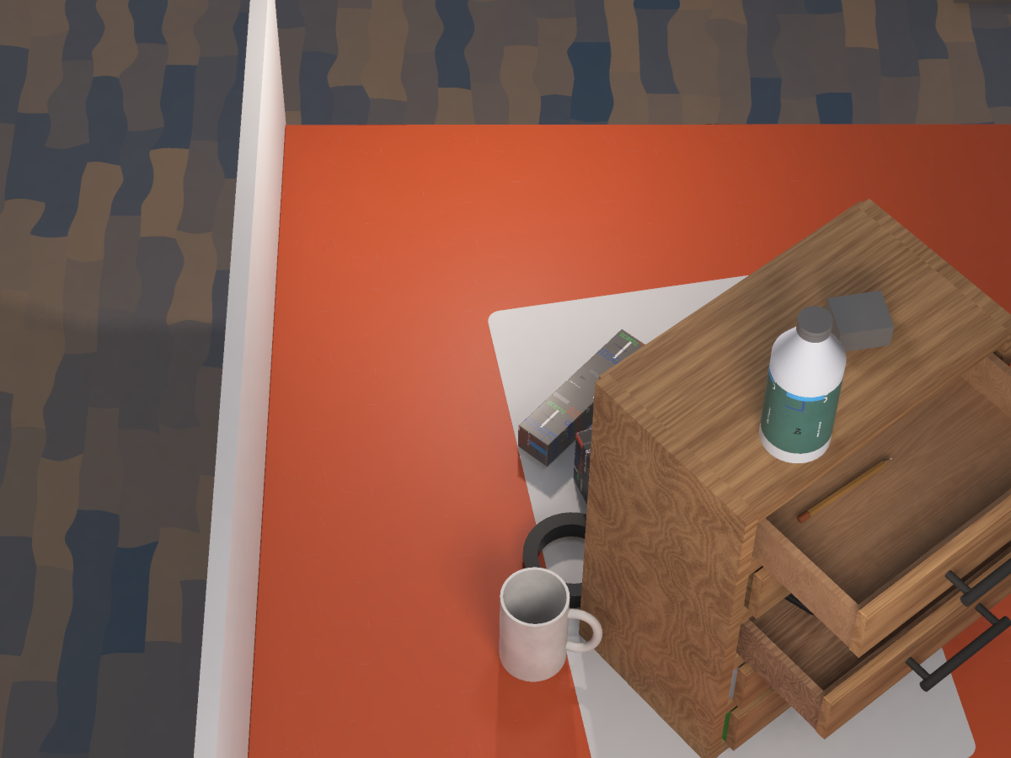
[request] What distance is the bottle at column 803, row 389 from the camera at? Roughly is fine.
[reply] approximately 2.1 m
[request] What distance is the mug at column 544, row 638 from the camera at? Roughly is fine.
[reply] approximately 2.5 m
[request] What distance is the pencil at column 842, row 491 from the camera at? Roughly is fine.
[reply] approximately 2.3 m
